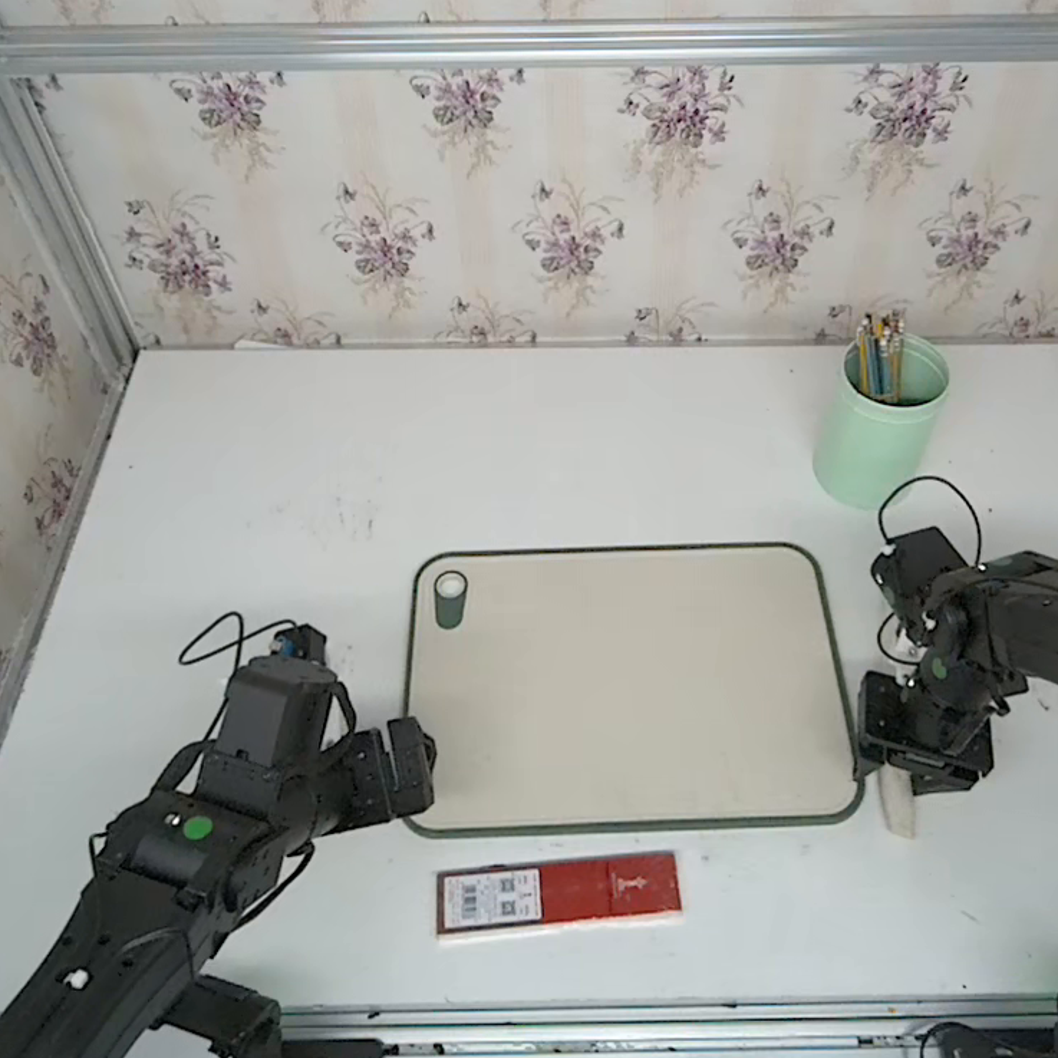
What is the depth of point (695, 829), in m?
0.874
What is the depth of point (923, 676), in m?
0.781
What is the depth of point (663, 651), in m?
0.972
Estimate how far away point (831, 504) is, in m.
1.094
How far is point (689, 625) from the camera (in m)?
0.989
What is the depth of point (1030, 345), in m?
1.255
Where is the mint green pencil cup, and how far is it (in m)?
(882, 419), 0.988 m
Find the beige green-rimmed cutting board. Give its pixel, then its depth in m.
(612, 688), 0.945 m
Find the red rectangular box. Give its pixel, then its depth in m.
(593, 889), 0.826 m
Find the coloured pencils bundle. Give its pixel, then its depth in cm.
(879, 340), 99.5 cm
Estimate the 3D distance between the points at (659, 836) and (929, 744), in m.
0.234
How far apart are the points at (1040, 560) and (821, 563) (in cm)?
35.5
